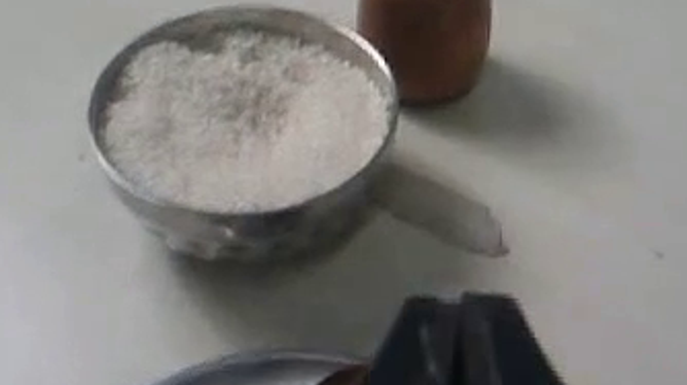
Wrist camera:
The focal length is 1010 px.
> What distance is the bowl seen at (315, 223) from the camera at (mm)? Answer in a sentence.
Measured from the camera, the bowl seen at (315, 223) is 438 mm away.
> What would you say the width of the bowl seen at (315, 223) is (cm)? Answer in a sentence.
The width across the bowl seen at (315, 223) works out to 13.2 cm.
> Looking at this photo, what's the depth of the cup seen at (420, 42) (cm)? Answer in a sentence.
The estimated depth of the cup seen at (420, 42) from the camera is 52.6 cm.
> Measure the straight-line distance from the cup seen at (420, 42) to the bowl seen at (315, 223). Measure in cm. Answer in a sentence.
The 3D distance between the cup seen at (420, 42) and the bowl seen at (315, 223) comes to 12.8 cm.
